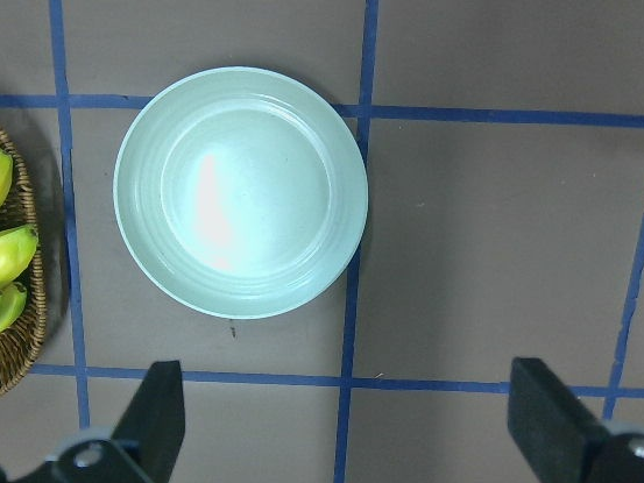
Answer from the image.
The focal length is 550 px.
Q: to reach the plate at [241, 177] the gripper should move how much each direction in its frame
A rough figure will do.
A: Left 7 cm, up 3 cm and forward 29 cm.
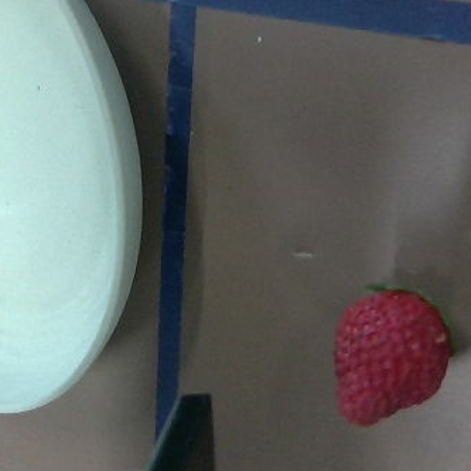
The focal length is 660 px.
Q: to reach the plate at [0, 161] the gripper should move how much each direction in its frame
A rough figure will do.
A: Left 13 cm, up 6 cm and forward 10 cm.
